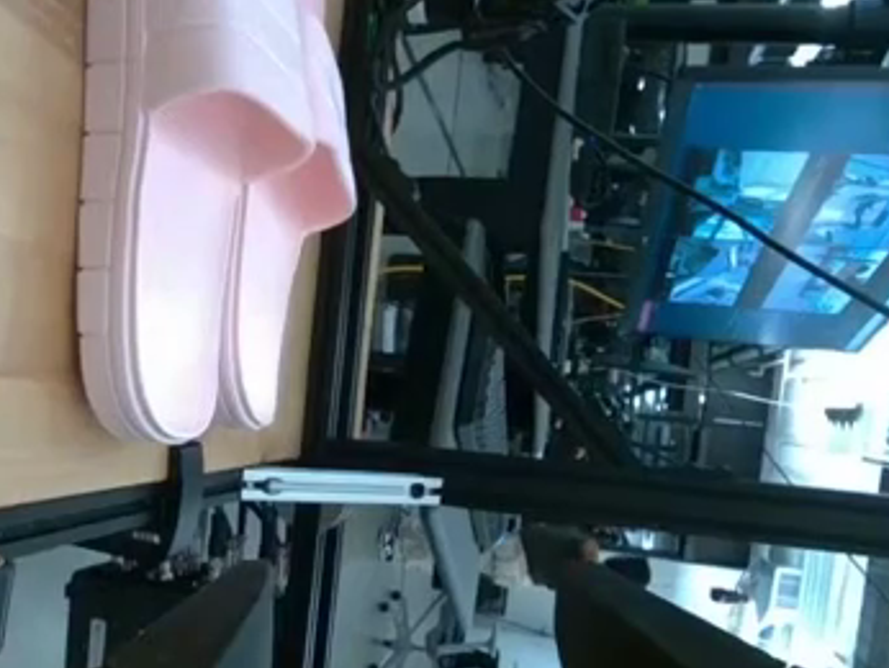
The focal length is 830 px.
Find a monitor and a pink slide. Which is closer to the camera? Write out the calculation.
Monitor: at (869, 158), depth ≈ 97.1 cm
Pink slide: at (299, 204), depth ≈ 43.2 cm
Depths: 43.2 < 97.1
Closer: pink slide
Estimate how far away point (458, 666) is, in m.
4.671
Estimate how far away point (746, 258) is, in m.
1.217
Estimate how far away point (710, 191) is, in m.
1.088
